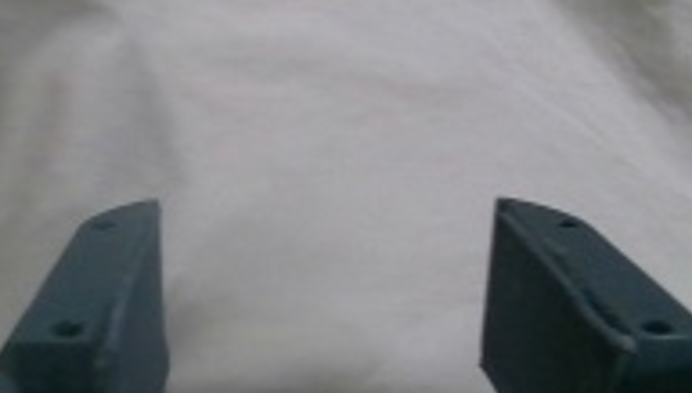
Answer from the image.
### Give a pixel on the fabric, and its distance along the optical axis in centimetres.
<308, 304>, 15.3 centimetres

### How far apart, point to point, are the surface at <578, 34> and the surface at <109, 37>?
About 15.3 centimetres.

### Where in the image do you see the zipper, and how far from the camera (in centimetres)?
I don't see any zipper in this image.

